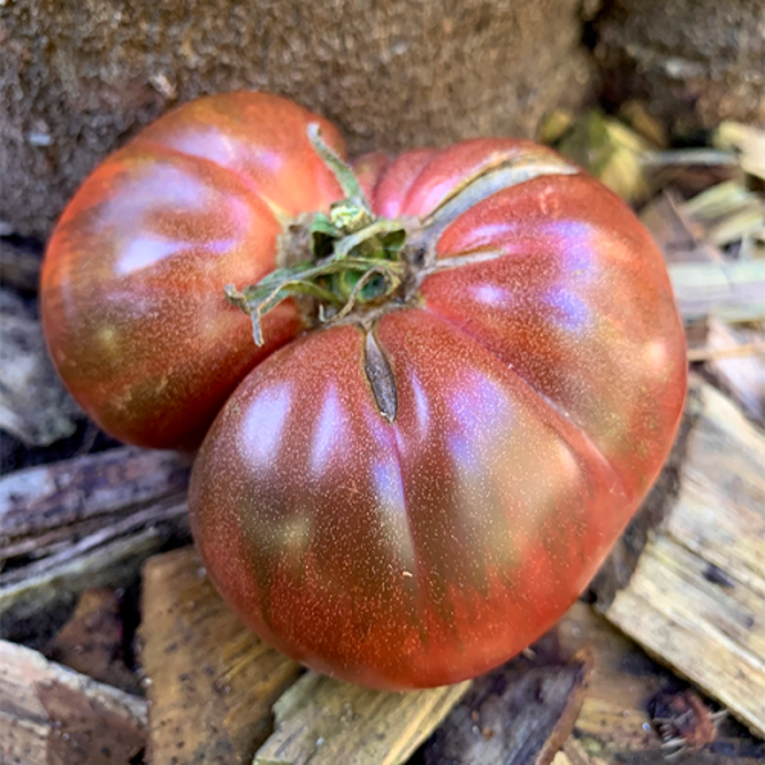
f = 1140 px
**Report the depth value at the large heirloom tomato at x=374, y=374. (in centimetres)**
Estimated at 16.1 cm.

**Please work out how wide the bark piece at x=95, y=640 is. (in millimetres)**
15 mm, roughly.

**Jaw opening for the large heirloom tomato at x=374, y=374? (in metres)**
It's about 0.092 m across.

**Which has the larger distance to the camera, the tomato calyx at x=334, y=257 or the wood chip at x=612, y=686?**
The wood chip is more distant.

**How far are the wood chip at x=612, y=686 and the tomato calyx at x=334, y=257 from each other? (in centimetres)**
approx 8.6 cm

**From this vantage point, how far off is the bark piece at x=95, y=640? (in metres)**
Maybe 0.187 m.

